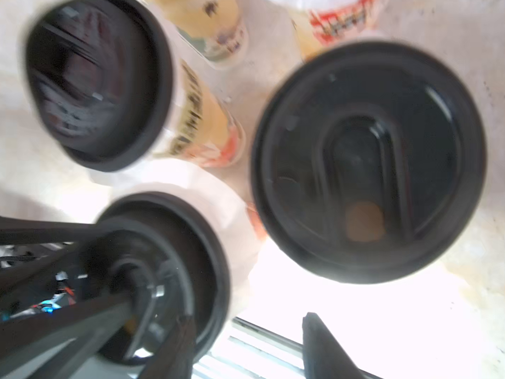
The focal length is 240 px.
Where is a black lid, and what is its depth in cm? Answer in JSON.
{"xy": [98, 53], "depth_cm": 12.0}
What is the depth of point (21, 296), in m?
0.14
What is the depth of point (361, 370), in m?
0.26
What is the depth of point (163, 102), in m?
0.12
